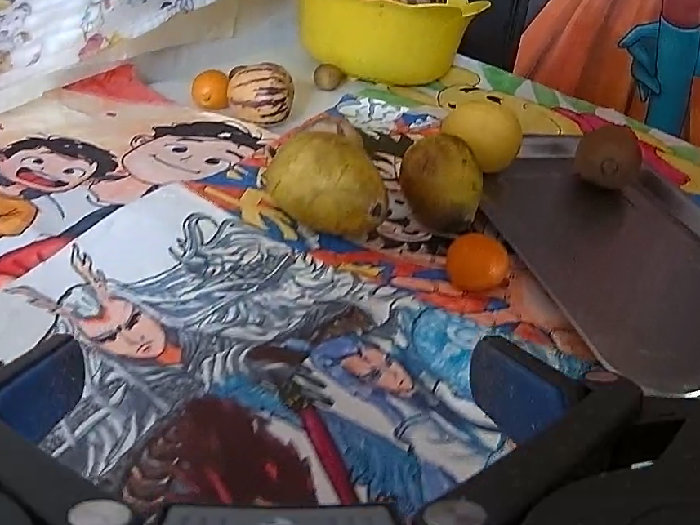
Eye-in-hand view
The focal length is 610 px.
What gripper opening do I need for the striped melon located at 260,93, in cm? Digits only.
5.1
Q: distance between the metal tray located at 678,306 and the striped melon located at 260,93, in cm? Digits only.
32.6
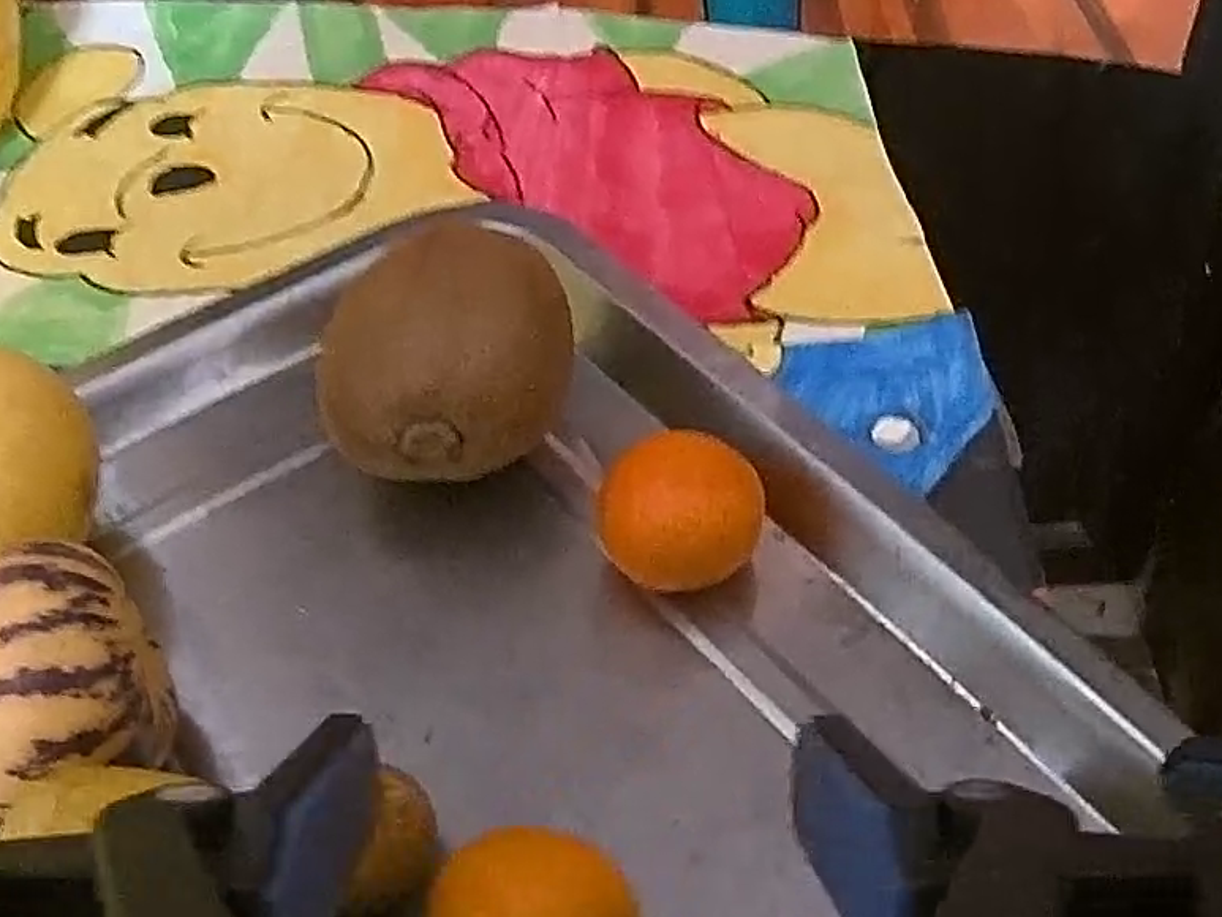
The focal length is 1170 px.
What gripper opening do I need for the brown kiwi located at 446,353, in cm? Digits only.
5.2
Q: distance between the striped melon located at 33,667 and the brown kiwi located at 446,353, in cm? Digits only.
10.4
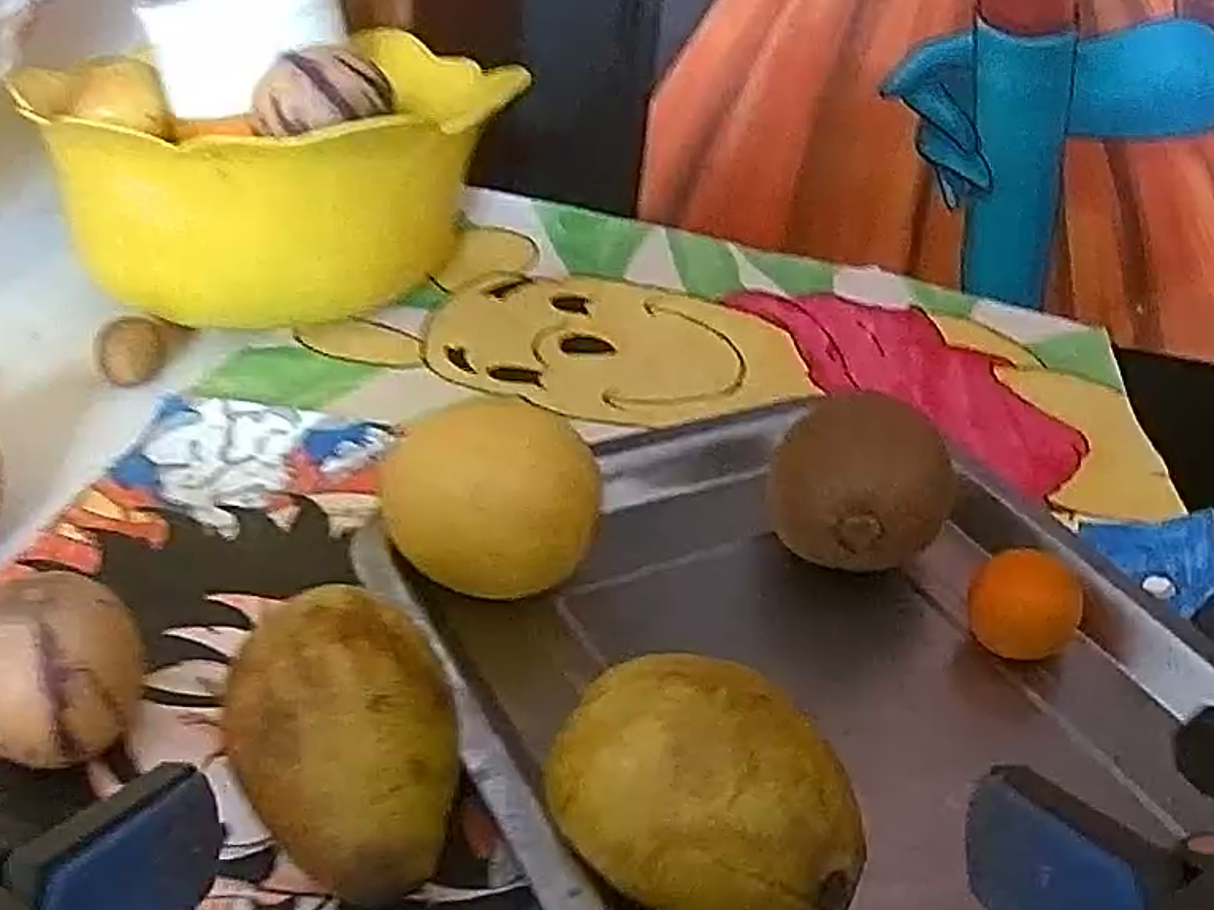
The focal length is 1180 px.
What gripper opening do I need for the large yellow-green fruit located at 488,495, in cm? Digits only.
6.0
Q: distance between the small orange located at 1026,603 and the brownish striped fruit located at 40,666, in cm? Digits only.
25.3
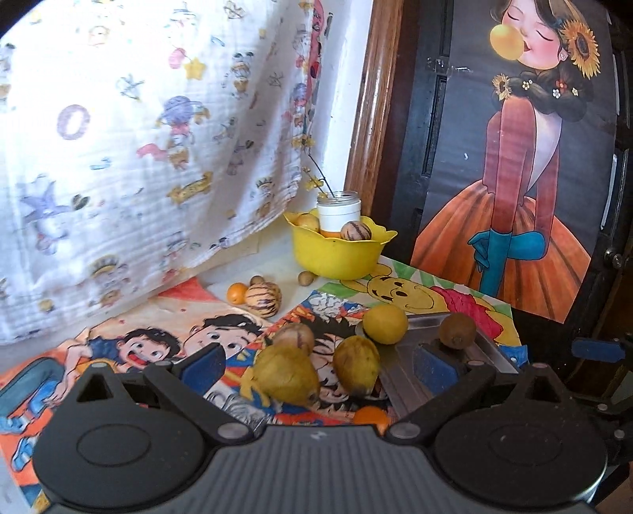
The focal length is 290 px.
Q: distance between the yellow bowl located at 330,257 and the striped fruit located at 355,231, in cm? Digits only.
6.6
